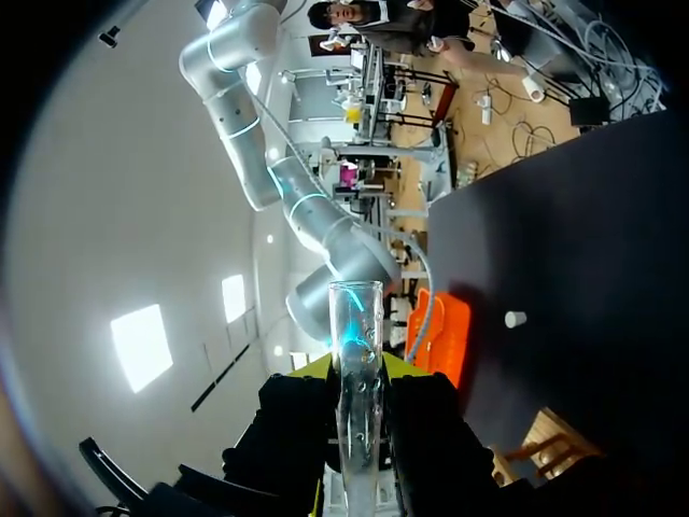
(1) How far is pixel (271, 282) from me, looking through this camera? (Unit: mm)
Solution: Maybe 4481 mm.
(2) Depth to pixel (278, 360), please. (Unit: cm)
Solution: Maybe 448.9 cm.
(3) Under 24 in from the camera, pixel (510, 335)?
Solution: Yes.
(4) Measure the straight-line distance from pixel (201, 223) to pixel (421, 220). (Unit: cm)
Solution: 276.7 cm or so.
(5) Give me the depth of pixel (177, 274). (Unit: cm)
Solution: It's about 171.9 cm away.
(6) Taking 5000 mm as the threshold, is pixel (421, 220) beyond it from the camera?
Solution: No.
